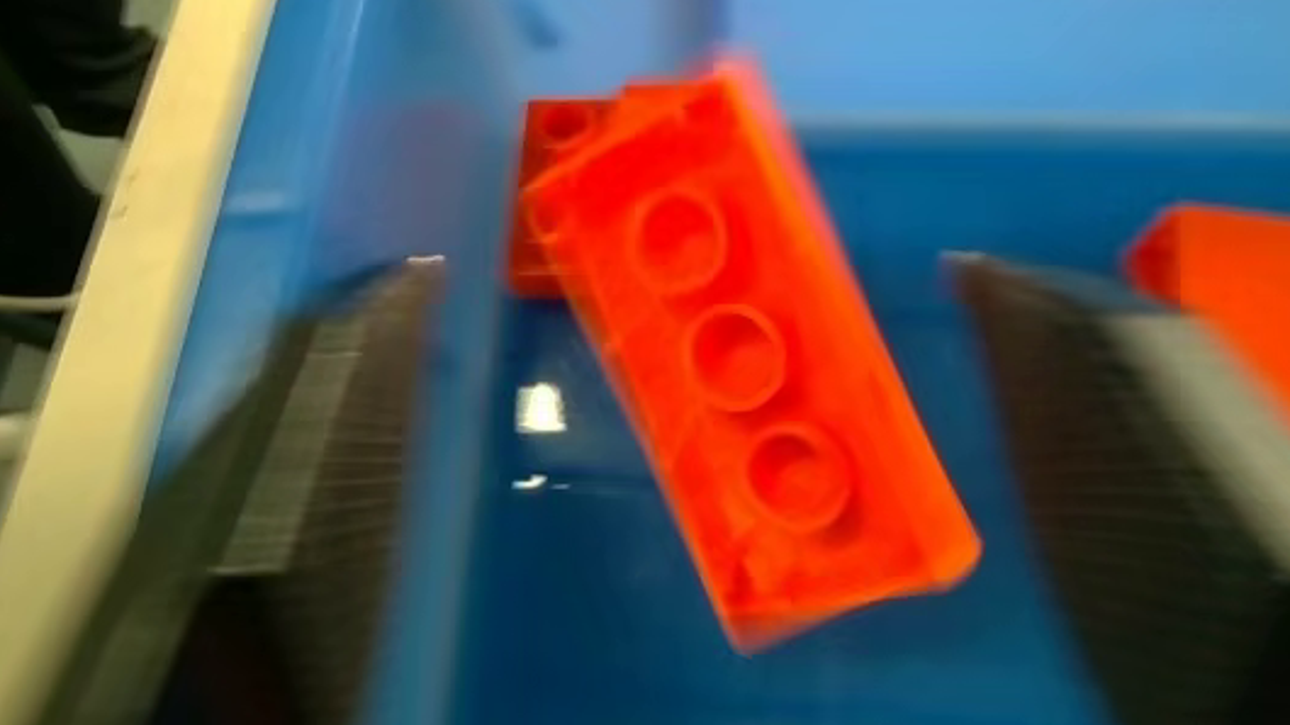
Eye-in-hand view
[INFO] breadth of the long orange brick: 0.031 metres
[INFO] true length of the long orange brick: 0.069 metres
